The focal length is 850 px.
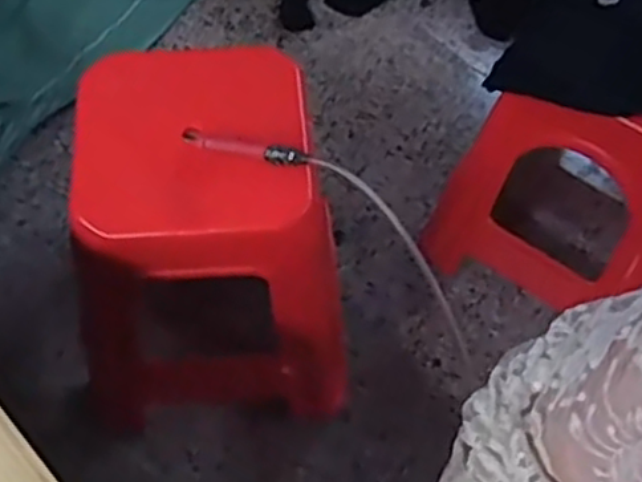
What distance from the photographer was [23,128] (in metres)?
1.668

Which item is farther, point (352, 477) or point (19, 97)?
point (19, 97)

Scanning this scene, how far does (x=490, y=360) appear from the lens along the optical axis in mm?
1460

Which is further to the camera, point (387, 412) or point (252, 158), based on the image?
point (387, 412)

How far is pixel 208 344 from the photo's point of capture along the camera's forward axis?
1.472 meters

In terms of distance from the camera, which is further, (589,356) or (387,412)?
(387,412)

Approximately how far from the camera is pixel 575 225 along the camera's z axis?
1.613 metres

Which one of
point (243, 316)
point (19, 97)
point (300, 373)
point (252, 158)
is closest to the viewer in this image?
point (252, 158)

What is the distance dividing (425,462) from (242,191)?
57.7 centimetres

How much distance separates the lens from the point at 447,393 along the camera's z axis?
142.1cm

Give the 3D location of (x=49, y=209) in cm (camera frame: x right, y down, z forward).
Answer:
(-50.3, -5.9, 156.3)

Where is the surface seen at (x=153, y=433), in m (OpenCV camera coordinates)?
(-0.261, 0.299, 1.321)

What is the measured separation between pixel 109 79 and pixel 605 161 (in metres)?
0.698

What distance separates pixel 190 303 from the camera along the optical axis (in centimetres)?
145.5

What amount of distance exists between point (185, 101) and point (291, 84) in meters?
0.142

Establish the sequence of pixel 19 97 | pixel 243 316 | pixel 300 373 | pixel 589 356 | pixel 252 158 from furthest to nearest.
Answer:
pixel 19 97
pixel 243 316
pixel 300 373
pixel 252 158
pixel 589 356

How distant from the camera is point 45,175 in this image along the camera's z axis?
1619 mm

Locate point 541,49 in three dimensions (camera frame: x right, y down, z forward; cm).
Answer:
(29.6, -25.6, 115.2)

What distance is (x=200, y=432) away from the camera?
53.50 inches

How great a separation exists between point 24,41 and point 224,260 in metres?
0.970

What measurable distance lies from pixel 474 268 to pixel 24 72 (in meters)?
0.985

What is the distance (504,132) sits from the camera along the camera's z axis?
130.4 cm

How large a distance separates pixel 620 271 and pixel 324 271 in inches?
19.62
